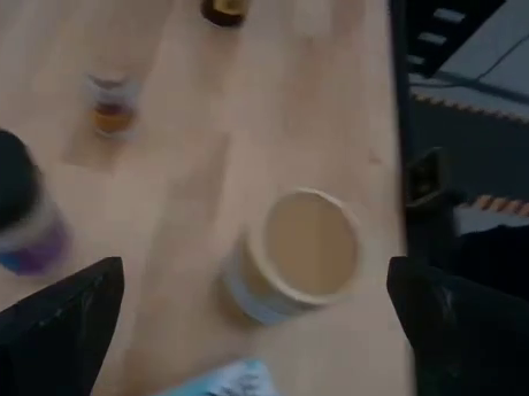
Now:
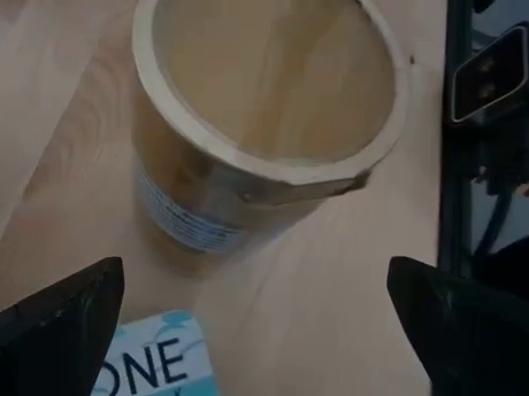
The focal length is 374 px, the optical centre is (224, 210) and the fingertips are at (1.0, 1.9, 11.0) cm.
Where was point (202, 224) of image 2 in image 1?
[264, 309]
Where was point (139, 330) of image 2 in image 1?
[231, 372]
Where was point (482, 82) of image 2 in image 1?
[420, 180]
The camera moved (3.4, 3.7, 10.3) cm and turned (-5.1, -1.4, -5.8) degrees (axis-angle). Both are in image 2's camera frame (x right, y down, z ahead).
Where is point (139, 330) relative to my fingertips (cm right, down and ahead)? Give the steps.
In image 1: (231, 372)
Lens distortion: small
Corrected for the turn = (231, 372) rotated by (5.1, 1.4, 5.8) degrees = (226, 334)
Disparity in x = 226 − 139 = 87 px
Pixels from centre = 226 − 224 = 2 px
Depth = (focal length × move right − pixels from centre × move ahead) ÷ disparity = (374 × 3.4 − 2 × 10.3) ÷ 87 = (1271.6 − 20.6) ÷ 87 = 1251 ÷ 87 = 14.4 cm
Right of the camera = (x − centre x) × depth ÷ focal length = (139 − 224) × 14.4 ÷ 374 = -3.3 cm
Down from the camera = (y − centre y) × depth ÷ focal length = (330 − 210) × 14.4 ÷ 374 = 4.6 cm
From the fingertips = (right, down, depth) − fingertips = (-3.3, 4.6, 14.4) − (1.0, 1.9, 11.0) = (-4.3, 2.7, 3.4) cm
If I closed now, would that point be between the fingertips? no
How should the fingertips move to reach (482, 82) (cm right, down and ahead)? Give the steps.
In image 1: (420, 180)
Lens distortion: small
Corrected for the turn = (420, 180) rotated by (5.1, 1.4, 5.8) degrees = (437, 167)
Disparity in y = 167 − 82 = 85 px
Pixels from centre = 167 − 210 = -43 px
Depth = (focal length × move down − pixels from centre × move ahead) ÷ disparity = (374 × 3.7 − (-43) × 10.3) ÷ 85 = (1383.8 − (-442.9)) ÷ 85 = 1826.7 ÷ 85 = 21.5 cm
Right of the camera ≈ 15.1 cm
Down from the camera ≈ -7.5 cm
From the fingertips = (right, down, depth) − fingertips = (15.1, -7.5, 21.5) − (1.0, 1.9, 11.0) = (14.1, -9.4, 10.5) cm
If I closed now, would that point be between the fingertips? no
